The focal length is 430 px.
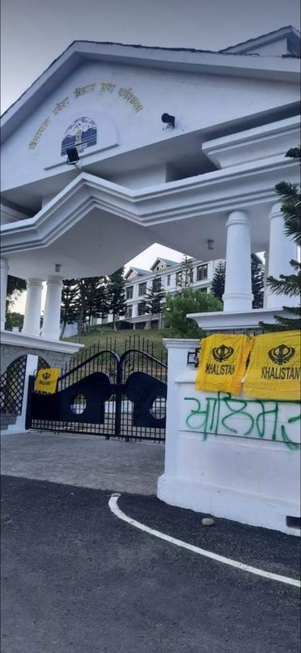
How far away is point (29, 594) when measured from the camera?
3.85 meters

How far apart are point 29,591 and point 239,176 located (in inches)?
248

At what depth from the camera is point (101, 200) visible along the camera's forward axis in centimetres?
923

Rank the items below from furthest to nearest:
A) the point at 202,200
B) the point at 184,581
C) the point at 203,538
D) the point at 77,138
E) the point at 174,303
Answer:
the point at 174,303 → the point at 77,138 → the point at 202,200 → the point at 203,538 → the point at 184,581

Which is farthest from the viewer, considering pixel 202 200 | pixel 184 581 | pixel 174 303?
pixel 174 303

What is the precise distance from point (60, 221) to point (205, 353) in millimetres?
5709

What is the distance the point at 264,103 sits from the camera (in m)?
7.13

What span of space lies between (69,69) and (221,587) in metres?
10.5

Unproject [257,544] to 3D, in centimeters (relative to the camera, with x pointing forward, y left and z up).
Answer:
(462, -114, -232)

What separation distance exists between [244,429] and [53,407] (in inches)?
251

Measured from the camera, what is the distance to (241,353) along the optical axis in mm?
5531

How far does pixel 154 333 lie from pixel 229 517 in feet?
21.0

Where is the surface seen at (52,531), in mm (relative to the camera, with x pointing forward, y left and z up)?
(5152, 1166, -2433)

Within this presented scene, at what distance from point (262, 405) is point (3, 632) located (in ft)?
11.2

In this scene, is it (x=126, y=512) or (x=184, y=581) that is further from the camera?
(x=126, y=512)

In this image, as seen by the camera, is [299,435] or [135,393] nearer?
[299,435]

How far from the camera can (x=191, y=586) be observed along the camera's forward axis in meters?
3.85

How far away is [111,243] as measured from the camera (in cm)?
1130

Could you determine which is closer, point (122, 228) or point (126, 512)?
point (126, 512)

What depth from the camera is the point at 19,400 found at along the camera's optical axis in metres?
11.4

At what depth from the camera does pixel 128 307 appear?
13406 millimetres

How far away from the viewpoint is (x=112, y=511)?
5.63 meters

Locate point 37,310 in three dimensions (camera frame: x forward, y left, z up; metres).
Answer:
(14.00, 3.65, 0.52)
